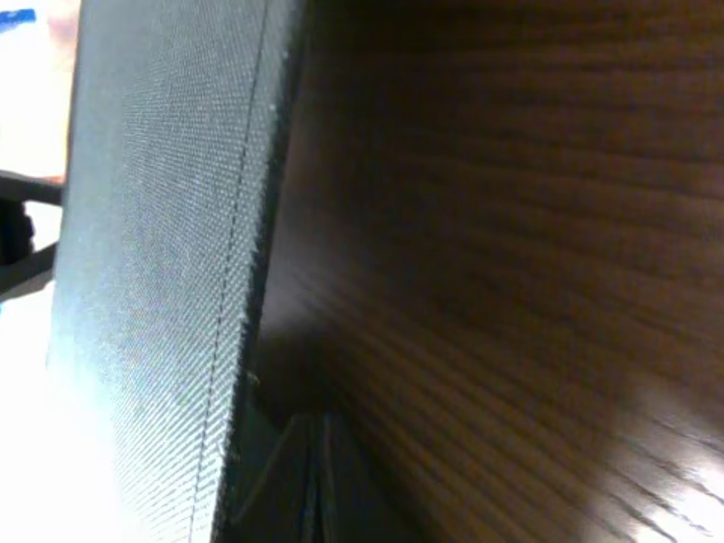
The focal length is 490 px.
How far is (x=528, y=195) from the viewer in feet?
0.321

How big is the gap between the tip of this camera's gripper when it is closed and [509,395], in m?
0.045

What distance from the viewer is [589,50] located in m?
0.085

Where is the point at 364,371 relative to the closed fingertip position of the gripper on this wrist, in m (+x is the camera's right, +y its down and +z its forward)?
(0.011, -0.004, 0.055)

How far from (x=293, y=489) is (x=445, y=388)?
0.219ft

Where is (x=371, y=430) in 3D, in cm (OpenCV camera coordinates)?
(0.3, 4.9, 15.1)

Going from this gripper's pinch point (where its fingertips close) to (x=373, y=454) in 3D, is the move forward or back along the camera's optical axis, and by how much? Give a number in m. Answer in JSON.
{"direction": "forward", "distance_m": 0.058}

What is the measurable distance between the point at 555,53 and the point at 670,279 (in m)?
0.043

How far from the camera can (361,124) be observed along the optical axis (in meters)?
0.134

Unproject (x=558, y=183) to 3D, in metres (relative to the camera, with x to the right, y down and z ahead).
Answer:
(0.035, -0.016, 0.093)

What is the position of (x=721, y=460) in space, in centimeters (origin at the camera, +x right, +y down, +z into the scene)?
(5.4, 2.8, 7.9)

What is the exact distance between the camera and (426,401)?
0.426ft

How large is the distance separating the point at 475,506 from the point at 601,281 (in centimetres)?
6.5

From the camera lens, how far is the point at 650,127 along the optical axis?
0.262 feet

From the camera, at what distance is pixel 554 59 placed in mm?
90

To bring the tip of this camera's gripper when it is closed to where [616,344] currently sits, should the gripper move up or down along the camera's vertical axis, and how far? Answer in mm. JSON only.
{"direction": "up", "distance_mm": 22}

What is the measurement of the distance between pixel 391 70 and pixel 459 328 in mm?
65

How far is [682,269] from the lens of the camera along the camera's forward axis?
0.260 feet

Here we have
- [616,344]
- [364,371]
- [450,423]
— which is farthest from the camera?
[364,371]

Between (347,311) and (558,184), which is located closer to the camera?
(558,184)

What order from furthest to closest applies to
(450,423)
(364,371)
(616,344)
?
(364,371) > (450,423) > (616,344)

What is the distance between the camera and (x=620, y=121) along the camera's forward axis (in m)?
0.083

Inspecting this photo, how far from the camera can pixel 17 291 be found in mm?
214

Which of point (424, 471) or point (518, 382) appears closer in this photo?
point (518, 382)

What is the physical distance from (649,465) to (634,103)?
60 millimetres

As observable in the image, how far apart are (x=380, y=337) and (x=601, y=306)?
6.4cm

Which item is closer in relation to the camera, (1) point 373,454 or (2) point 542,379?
(2) point 542,379
